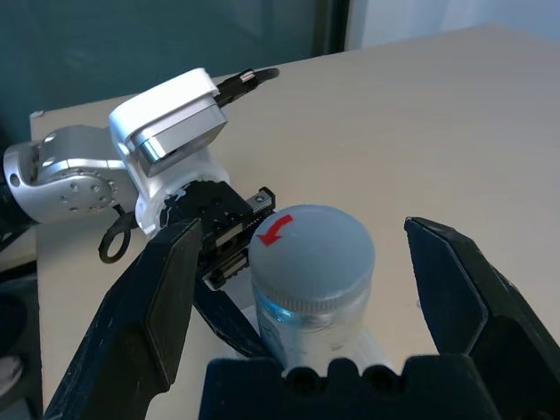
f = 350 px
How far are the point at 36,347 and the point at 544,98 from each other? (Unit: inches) approximately 57.9 in
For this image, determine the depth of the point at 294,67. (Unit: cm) approximately 73.6 cm
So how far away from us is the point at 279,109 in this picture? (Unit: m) approximately 0.604 m
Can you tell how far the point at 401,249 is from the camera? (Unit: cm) approximately 37.4 cm
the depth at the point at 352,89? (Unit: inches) approximately 25.7 in
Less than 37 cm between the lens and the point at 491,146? no
